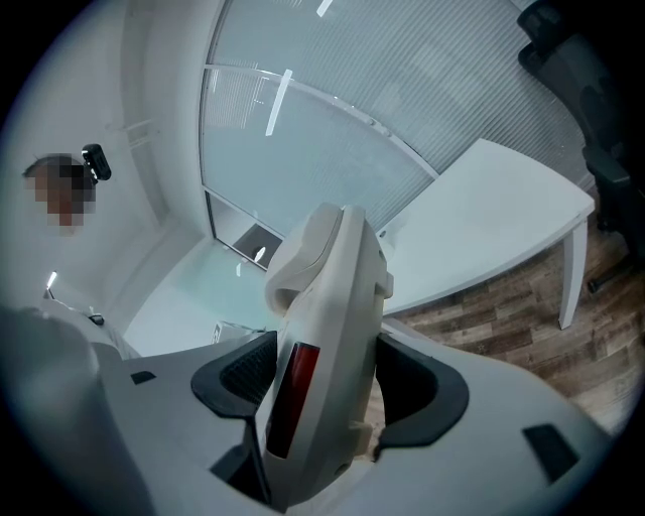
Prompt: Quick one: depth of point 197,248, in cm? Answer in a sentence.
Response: Relative to the camera, point 197,248 sits at a depth of 177.3 cm.

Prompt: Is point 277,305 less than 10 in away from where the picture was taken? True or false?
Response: true

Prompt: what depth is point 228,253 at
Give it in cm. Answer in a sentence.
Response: The range from the camera to point 228,253 is 196.1 cm.

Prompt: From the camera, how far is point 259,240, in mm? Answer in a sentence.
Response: Measured from the camera, point 259,240 is 2242 mm away.

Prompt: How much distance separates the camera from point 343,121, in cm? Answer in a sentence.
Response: The depth of point 343,121 is 60.1 cm.

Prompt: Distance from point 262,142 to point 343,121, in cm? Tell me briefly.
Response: Straight-line distance, point 343,121 to point 262,142: 52.3 cm.

